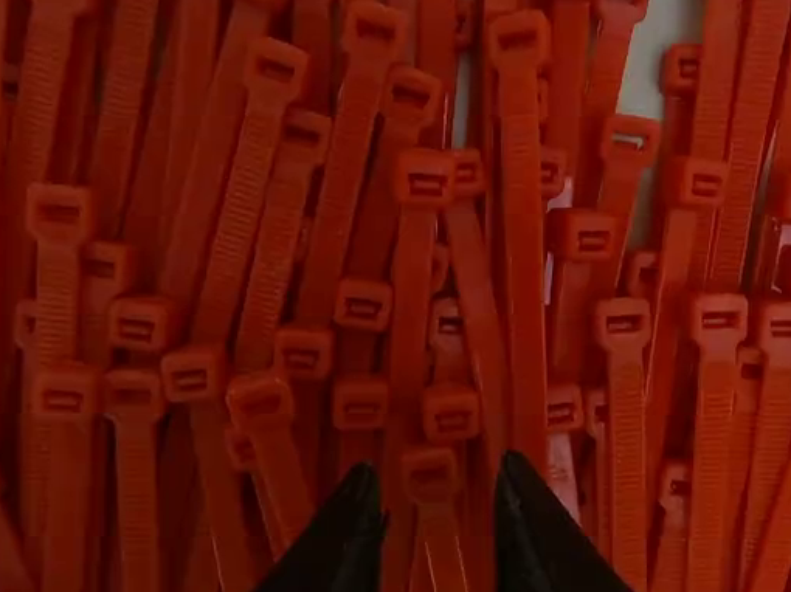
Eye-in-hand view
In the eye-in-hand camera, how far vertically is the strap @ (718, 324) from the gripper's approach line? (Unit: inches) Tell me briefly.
Just 0.8 inches up.

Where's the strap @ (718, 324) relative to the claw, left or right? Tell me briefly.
The strap @ (718, 324)? right.

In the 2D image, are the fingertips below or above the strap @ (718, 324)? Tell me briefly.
In the 2D image, the fingertips are below the strap @ (718, 324).

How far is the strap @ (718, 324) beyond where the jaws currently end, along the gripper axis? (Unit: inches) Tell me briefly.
About 0.6 inches, forward only.

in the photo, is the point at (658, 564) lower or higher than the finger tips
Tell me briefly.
In the photo, the point at (658, 564) appears lower than the finger tips.

